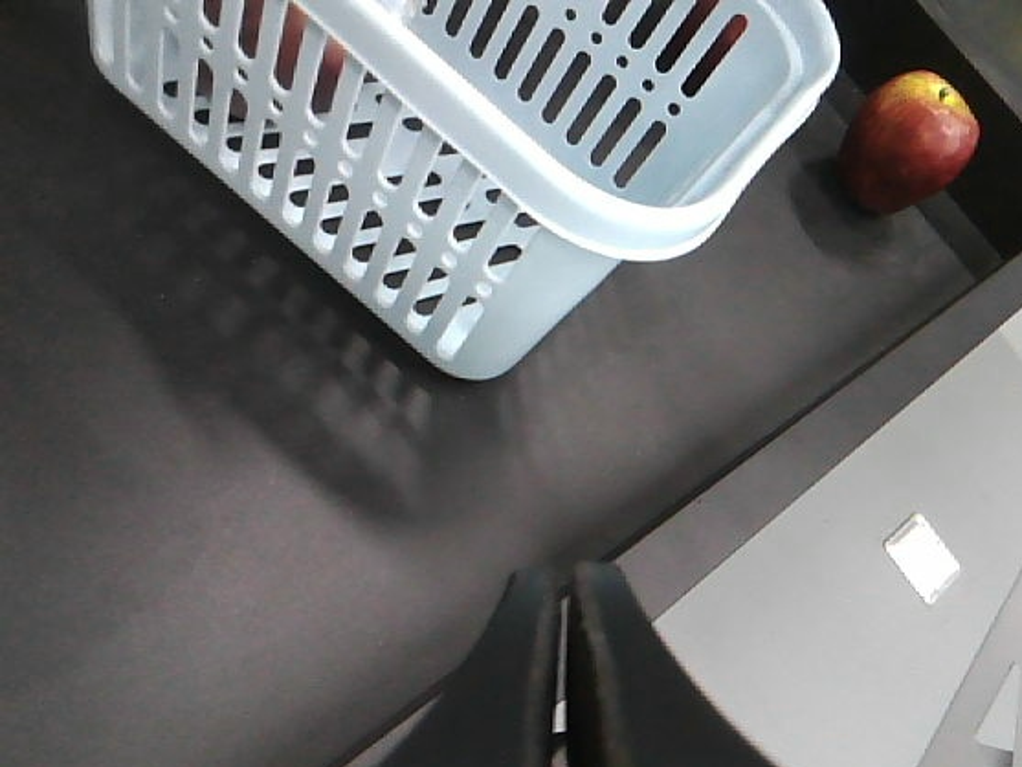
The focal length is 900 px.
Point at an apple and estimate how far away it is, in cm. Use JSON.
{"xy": [910, 138], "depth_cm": 53.6}
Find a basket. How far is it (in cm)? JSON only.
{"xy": [466, 156], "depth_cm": 26.7}
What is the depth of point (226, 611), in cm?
30.7
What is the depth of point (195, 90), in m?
0.35
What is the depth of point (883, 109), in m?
0.54
